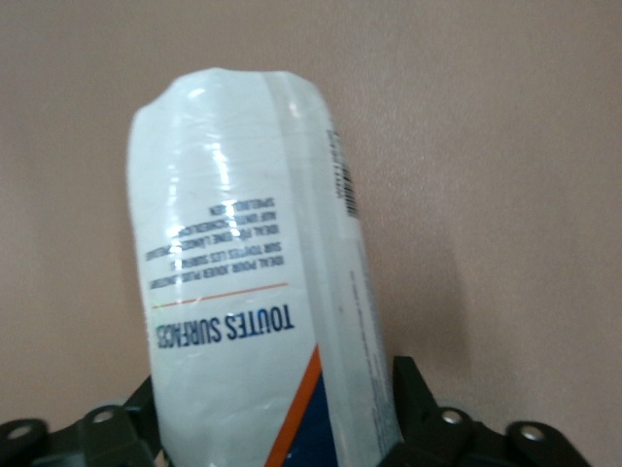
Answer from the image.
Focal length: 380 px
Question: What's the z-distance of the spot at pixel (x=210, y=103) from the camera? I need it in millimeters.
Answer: ~103mm

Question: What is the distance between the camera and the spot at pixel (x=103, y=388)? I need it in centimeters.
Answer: ~17.9cm

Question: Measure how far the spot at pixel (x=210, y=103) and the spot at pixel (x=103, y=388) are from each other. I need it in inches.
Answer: ~6.0in

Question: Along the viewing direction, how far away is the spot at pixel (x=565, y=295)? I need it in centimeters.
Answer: ~14.2cm

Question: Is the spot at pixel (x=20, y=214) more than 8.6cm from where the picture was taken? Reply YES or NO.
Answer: YES

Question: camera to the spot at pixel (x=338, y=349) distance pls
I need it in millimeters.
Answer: ~101mm

